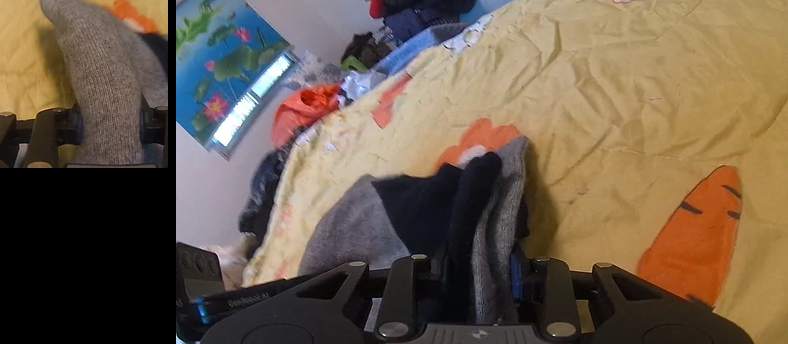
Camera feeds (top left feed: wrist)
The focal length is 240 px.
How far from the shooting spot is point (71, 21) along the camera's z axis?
0.149 m

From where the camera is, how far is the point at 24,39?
0.664ft

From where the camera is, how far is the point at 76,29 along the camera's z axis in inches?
5.73

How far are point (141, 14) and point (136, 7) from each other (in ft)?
0.043

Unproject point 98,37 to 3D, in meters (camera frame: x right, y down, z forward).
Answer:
(0.009, -0.028, 0.141)

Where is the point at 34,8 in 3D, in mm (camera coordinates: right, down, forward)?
(-50, -73, 226)

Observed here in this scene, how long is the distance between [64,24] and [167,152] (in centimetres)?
10.8

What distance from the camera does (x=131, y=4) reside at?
1.000 feet

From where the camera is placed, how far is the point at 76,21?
5.81 inches

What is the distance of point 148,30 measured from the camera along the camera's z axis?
289mm

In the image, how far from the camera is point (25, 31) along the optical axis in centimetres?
20.7

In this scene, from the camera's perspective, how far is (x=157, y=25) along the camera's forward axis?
30.6 centimetres

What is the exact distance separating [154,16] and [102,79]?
224mm

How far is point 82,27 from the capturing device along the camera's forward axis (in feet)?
0.476

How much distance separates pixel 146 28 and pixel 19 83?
0.596 feet

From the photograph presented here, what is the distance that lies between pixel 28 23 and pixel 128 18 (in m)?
0.131

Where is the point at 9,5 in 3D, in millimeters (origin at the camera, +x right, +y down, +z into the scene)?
(-73, -72, 215)

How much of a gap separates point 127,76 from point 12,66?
0.322ft
